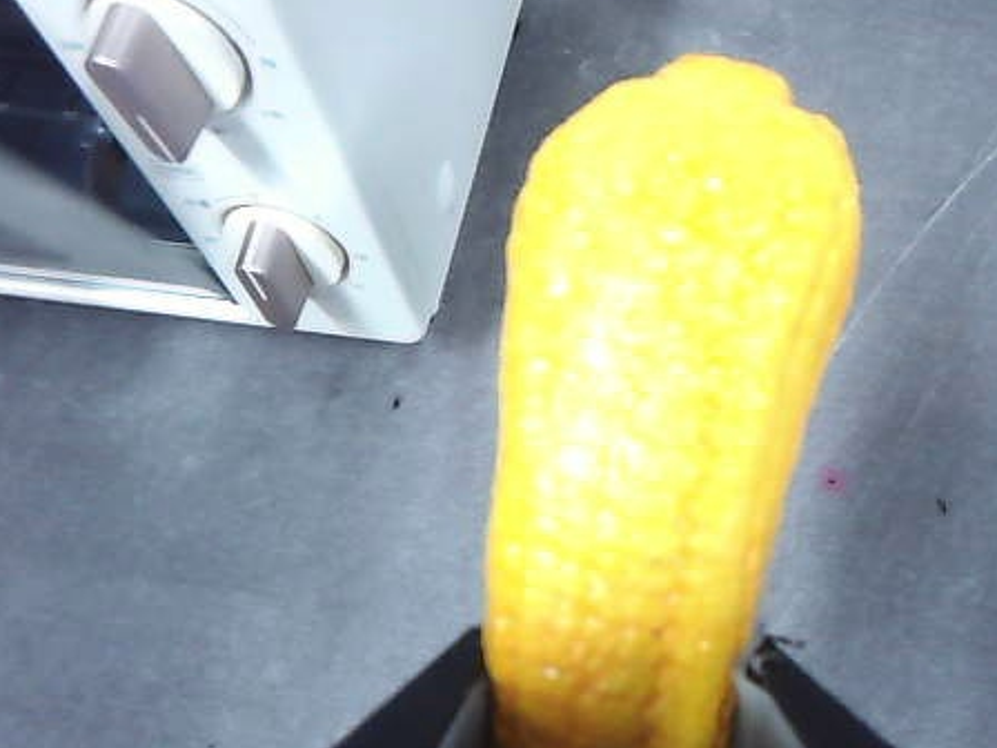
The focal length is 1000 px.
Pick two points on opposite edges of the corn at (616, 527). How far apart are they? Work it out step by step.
Physical span: about 3.1 cm
Endpoints: (492, 519), (774, 538)
Span in pixels = sqrt((774 - 492)^2 + (538 - 519)^2) = 283 px
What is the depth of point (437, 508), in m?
0.351
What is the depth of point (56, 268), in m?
0.342
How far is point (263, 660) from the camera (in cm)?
33.1
